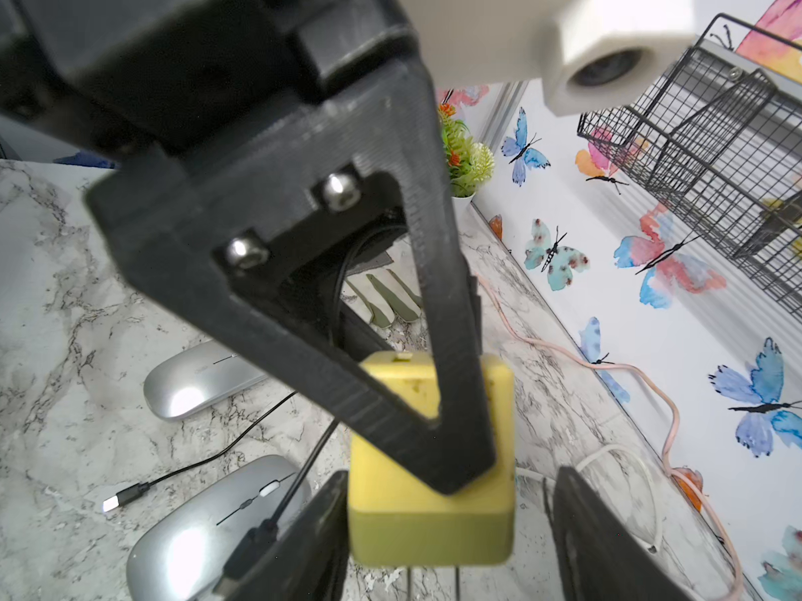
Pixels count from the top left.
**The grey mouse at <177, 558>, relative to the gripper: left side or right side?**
left

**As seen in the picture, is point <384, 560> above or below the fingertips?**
below

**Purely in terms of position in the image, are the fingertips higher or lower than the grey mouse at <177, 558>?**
higher

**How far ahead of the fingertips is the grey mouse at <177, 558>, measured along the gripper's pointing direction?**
6.6 centimeters

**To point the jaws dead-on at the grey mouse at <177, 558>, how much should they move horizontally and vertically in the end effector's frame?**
18.2 centimeters to the left, 15.9 centimeters down

